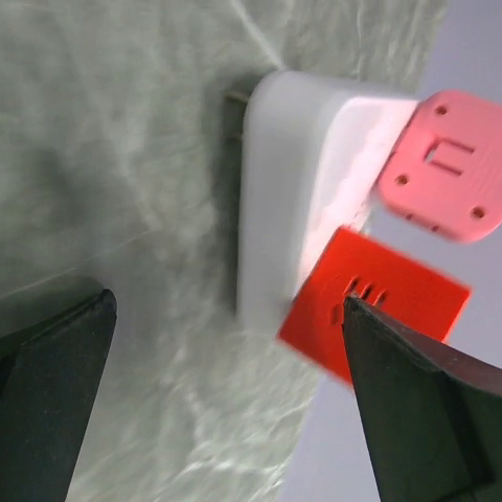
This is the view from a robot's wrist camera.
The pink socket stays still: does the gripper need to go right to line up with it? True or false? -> true
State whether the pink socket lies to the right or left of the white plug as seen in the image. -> right
